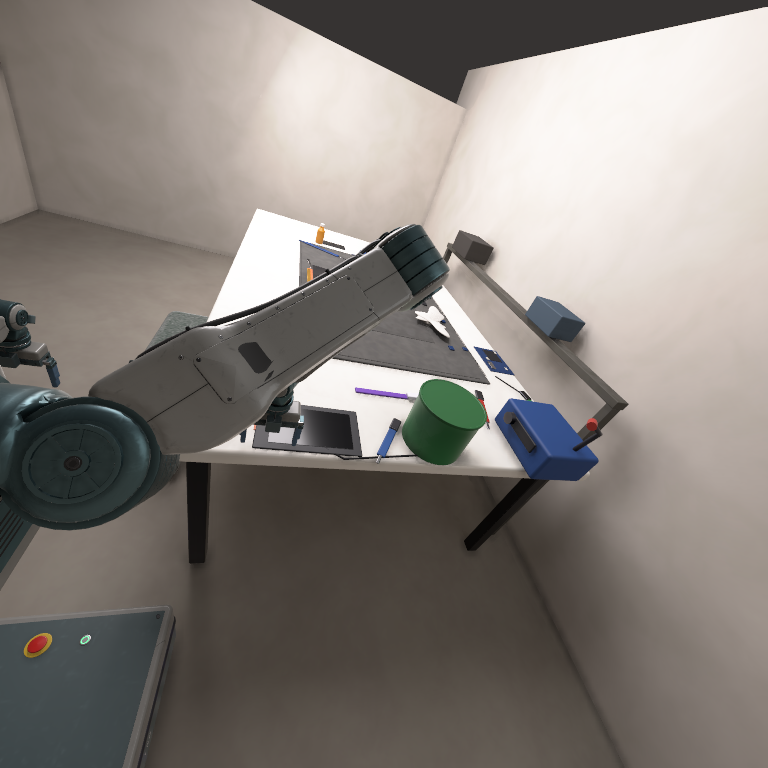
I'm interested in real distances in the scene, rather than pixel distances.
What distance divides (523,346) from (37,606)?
2297 mm

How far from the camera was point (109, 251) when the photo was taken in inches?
107.90

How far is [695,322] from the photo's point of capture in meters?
1.172

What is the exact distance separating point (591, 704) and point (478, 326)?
201.3cm

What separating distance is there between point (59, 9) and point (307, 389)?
343.9 cm

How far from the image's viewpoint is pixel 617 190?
1.521 m

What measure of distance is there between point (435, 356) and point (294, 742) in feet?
4.596

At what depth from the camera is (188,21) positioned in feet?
7.798

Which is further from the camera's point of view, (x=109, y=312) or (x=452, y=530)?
(x=109, y=312)

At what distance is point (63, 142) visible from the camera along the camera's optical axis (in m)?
2.654

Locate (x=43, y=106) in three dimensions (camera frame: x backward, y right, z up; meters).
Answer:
(-2.509, -2.598, 2.117)

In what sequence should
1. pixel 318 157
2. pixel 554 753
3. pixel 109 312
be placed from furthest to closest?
pixel 318 157 → pixel 109 312 → pixel 554 753

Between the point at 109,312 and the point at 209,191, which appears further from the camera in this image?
the point at 209,191

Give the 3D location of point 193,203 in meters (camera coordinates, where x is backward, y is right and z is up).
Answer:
(-3.075, -1.781, 1.688)

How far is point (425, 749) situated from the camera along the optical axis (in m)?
1.054

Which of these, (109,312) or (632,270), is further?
(109,312)

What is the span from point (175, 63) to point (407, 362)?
3.086 m

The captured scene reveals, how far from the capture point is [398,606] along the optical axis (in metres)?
1.356

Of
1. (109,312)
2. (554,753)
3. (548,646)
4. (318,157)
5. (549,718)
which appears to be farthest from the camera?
(318,157)

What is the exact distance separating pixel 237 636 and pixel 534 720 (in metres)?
1.120

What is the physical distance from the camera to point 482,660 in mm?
1304

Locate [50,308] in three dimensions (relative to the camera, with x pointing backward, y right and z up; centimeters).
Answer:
(-201.5, -204.3, 46.3)

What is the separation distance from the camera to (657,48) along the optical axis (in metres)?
1.437
